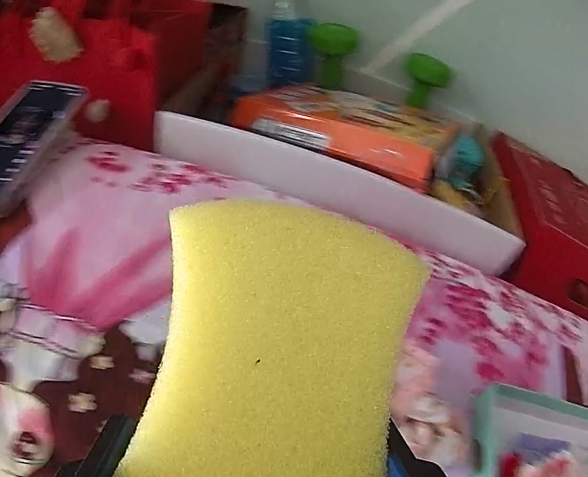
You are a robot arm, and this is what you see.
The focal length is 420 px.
Question: Tell me the distance between the camera and pixel <514, 225>. (Unit: centimetres)
Answer: 45.0

Question: Tell me the distance between the camera and pixel <159, 94>. (Unit: centimetres)
Answer: 40.5

Question: Tell me the distance between the camera and pixel <358, 343>. (Unit: centimetres)
Answer: 10.6

Question: Tell me the distance between the camera and pixel <285, 142>. (Unit: centimetres)
Answer: 45.5

Question: Tell me the distance between the camera and pixel <60, 92>. (Unit: centimetres)
Answer: 36.8

Question: Tell me the distance between the camera and pixel <384, 167>. (Unit: centimetres)
Answer: 41.1

